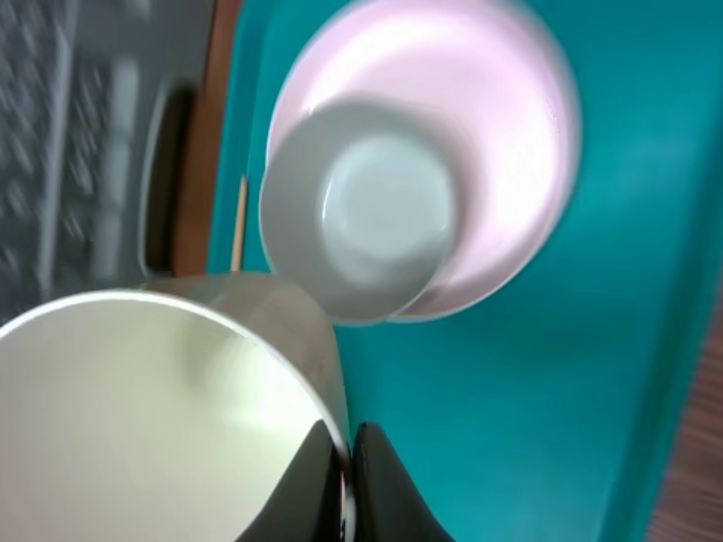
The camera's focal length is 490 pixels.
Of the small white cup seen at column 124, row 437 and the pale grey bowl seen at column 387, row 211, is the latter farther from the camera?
Yes.

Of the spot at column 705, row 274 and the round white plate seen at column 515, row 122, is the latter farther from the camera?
Yes.

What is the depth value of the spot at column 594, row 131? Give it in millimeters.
That's 249mm.

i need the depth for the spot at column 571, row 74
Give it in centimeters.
That's 25.2cm.

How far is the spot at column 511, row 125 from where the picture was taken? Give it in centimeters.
Around 26.1cm.

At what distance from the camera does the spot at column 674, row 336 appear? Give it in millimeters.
About 235mm from the camera.

